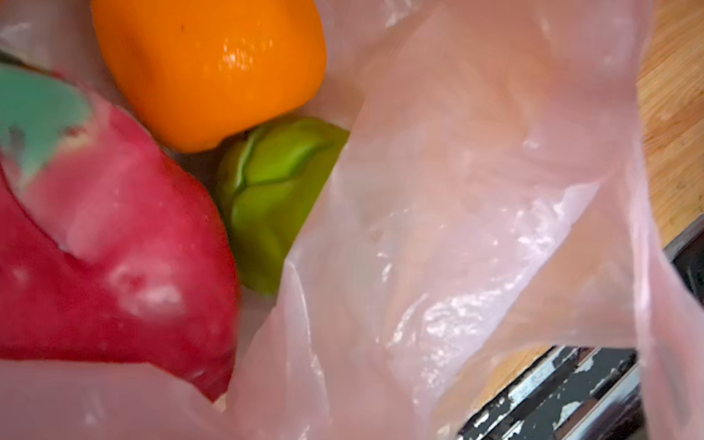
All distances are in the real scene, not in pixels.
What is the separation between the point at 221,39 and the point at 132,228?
0.057m

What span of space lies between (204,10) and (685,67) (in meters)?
0.352

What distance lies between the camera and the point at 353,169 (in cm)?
12.2

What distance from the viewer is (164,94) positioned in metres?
0.127

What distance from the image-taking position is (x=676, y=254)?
309 mm

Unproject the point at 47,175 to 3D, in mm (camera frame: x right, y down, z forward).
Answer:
(-64, -9, 92)

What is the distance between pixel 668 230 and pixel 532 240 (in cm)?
25.9

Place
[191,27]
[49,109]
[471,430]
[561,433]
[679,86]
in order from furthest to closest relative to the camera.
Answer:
1. [679,86]
2. [561,433]
3. [471,430]
4. [191,27]
5. [49,109]

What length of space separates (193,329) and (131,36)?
0.257ft

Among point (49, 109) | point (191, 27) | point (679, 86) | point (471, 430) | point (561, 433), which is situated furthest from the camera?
point (679, 86)

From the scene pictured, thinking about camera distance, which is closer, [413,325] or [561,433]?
[413,325]

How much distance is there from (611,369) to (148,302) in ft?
0.944

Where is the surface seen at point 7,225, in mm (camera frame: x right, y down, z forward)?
(-71, 1, 89)

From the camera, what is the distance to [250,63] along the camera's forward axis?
130 mm

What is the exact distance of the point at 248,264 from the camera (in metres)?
0.139

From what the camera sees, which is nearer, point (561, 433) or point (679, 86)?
point (561, 433)

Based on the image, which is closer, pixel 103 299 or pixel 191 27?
pixel 103 299

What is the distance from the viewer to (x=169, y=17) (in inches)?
4.77

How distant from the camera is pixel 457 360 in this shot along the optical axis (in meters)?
0.112

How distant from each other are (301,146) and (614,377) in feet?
0.853

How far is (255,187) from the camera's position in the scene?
13.6cm

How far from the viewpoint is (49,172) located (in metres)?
0.092

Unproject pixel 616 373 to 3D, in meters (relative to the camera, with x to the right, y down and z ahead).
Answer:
(0.174, 0.095, 0.277)
